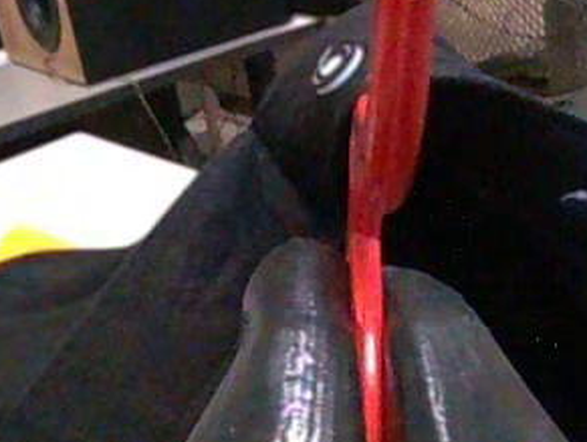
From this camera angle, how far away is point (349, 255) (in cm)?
8.0

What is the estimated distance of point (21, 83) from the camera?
0.892 metres

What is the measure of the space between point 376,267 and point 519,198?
0.030 meters

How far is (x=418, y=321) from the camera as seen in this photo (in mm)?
72

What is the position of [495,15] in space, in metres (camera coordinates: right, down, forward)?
(0.188, -0.192, 0.763)

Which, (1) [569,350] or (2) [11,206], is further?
(2) [11,206]

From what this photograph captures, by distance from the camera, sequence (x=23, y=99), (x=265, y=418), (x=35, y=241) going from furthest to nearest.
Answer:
(x=23, y=99), (x=35, y=241), (x=265, y=418)

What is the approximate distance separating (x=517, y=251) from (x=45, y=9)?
2.749 feet

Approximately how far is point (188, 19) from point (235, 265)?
820 mm

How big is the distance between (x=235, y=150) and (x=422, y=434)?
0.063 meters

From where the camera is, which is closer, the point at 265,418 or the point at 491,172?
the point at 265,418

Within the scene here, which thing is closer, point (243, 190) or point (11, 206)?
point (243, 190)

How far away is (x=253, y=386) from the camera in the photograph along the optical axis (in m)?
0.063

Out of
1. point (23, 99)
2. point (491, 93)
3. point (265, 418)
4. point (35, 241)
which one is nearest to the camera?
point (265, 418)

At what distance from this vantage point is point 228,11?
920 mm

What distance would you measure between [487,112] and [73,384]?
65mm

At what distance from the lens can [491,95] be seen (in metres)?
0.095

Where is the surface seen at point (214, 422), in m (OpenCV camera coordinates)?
(-0.006, 0.015, 0.062)

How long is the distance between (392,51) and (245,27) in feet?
2.962

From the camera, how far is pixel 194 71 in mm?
901

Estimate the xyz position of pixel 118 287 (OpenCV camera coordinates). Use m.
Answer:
(-0.024, 0.009, 0.113)

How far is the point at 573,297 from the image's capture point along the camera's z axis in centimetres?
10.5

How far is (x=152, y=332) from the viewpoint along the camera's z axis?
4.38 inches
